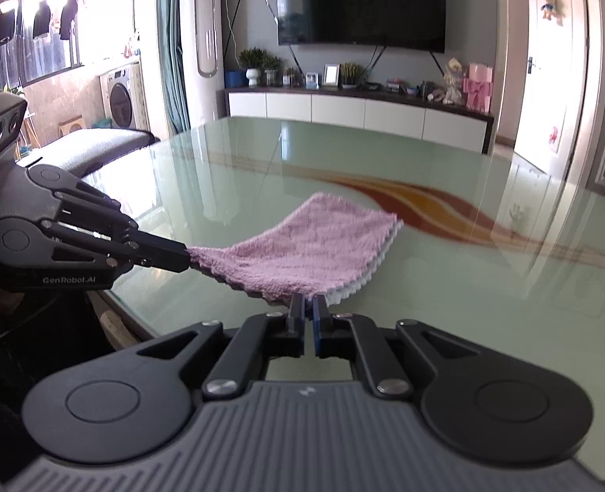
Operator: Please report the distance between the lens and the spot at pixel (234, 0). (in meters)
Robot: It's 1.780 m away.
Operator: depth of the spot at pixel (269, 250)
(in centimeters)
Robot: 27.0 cm.
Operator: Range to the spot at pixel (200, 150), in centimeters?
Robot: Maybe 57.7 cm.
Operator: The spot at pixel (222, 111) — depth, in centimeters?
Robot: 223.3 cm or so.
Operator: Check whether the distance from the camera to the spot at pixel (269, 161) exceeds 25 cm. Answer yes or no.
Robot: Yes.
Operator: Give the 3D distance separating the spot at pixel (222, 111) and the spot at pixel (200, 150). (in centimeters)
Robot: Looks like 195.5 cm.
